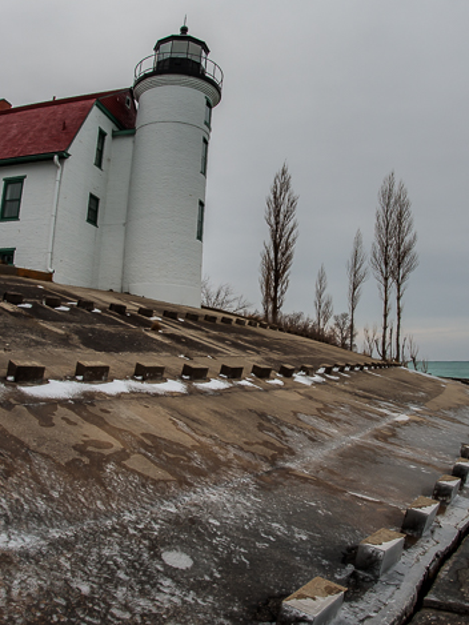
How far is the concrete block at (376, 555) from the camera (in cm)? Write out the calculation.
Edge pixels: (388, 529), (369, 573)
Physical size ~ 23.7 cm
Apparent size = sqrt((388 - 369)**2 + (573 - 529)**2) = 48 px
Focal length ~ 540 px
Depth = focal length * physical size / apparent size = 540 * 23.7 / 48 = 266.6 cm
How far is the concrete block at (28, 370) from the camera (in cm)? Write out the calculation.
Edge pixels: (7, 370), (44, 375)
Physical size ~ 27.5 cm
Apparent size = sqrt((44 - 7)**2 + (375 - 370)**2) = 37 px
Depth = focal length * physical size / apparent size = 540 * 27.5 / 37 = 401.4 cm
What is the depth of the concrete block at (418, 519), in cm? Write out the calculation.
Edge pixels: (427, 497), (412, 534)
Physical size ~ 24.3 cm
Apparent size = sqrt((427 - 412)**2 + (534 - 497)**2) = 40 px
Depth = focal length * physical size / apparent size = 540 * 24.3 / 40 = 328.1 cm
